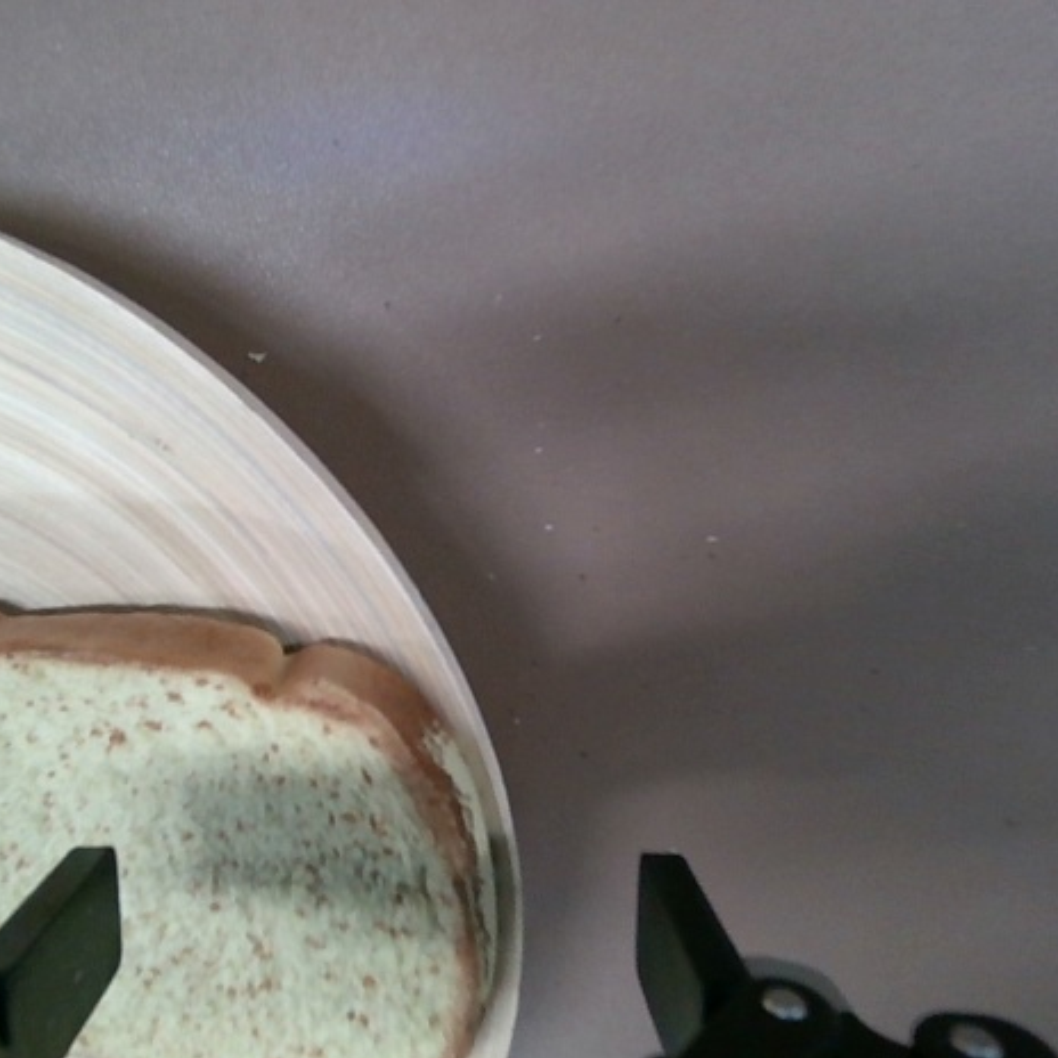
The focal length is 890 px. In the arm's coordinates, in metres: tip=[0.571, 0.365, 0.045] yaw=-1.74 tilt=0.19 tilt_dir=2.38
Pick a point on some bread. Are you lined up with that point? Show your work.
Bread: pixel (272, 796)
Spot straight below the gripper: (385, 872)
Gap right in the picture ≈ -0.021 m
Gap up in the picture ≈ 0.014 m
Picture right, in the arm's axes = (cos(yaw), sin(yaw)) = (cos(-1.74), sin(-1.74)) = (-0.168, -0.986)
Picture up, in the arm's axes = (-sin(yaw), cos(yaw)) = (0.986, -0.168)
Move = gap right × picture right + gap up × picture up = -0.021 × (-0.168, -0.986) + 0.014 × (0.986, -0.168) = (0.017, 0.018) m
Goal = tip + move = (0.571, 0.365) + (0.017, 0.018) = (0.588, 0.383) m
Length of the move = √(0.017² + 0.018²) = 0.025 m
Lined up (within 0.02 m)? 0.025 ≥ 0.02, so no
